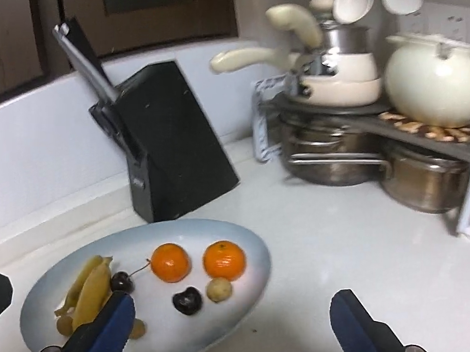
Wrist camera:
State whether the similar round fruit seen at (x=223, y=260) lies to the right or left of the white kettle as seen in the image.
left
In the image, is the white kettle down or up with respect to the similar round fruit seen at (x=223, y=260)?
up
Would a 1 inch gap between the fingers be wide enough for the similar round fruit seen at (x=223, y=260)? Reply YES or NO.
NO
Direction check: does moving the white kettle to the plate seen at (x=174, y=339) mean going left or right in the image?
left
Vertically in the frame, which direction is the plate seen at (x=174, y=339) from the similar round fruit seen at (x=223, y=260): down or up?
down
